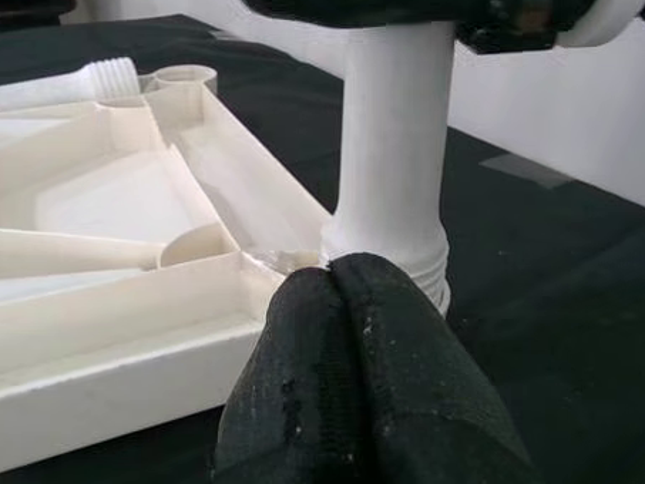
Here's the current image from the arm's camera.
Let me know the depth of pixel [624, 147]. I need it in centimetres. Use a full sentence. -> From where the picture was taken, pixel [624, 147] is about 41.1 centimetres away.
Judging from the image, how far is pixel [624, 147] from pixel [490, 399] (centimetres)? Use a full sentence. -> The distance from pixel [624, 147] to pixel [490, 399] is 40.2 centimetres.
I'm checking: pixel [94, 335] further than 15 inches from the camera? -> no
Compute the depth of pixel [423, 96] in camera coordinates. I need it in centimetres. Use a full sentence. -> The camera is separated from pixel [423, 96] by 18.0 centimetres.
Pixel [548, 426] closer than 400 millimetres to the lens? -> yes
